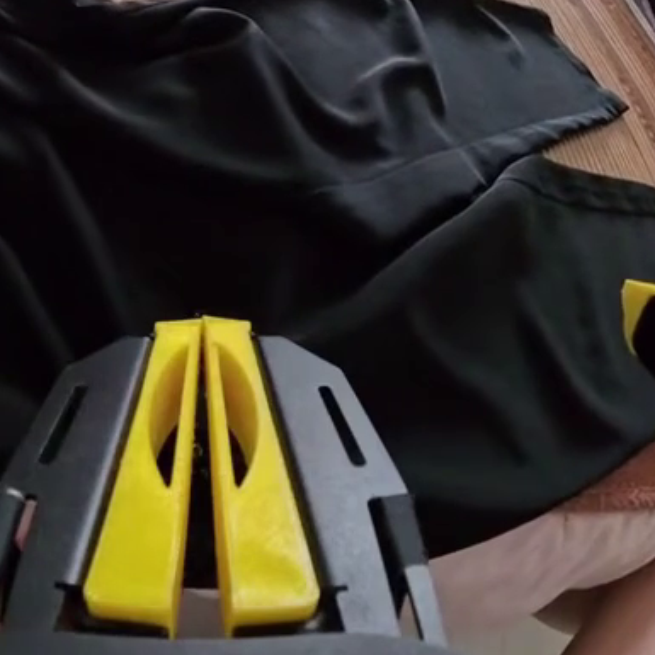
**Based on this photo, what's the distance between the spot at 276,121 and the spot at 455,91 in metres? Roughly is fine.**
0.21 meters

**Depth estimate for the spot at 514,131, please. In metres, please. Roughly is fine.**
0.41 meters

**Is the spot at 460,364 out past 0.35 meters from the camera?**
no

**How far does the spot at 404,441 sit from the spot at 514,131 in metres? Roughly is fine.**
0.31 meters

